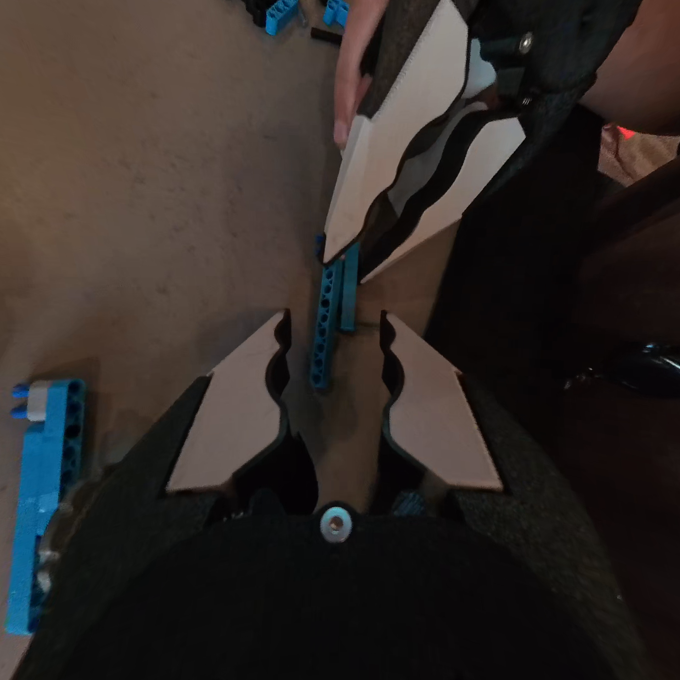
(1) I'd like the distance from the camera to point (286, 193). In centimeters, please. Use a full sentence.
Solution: In this image, the depth of point (286, 193) is roughly 16.6 cm.
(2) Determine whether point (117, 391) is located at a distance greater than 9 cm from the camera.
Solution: yep
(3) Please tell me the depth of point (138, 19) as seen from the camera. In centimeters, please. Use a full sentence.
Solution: The camera depth at point (138, 19) is 15.1 cm.
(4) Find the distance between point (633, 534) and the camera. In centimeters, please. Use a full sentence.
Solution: In this image, the depth of point (633, 534) is roughly 15.1 cm.
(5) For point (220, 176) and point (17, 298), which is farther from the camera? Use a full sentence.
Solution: Out of point (220, 176) and point (17, 298), the one further from the camera is point (220, 176).
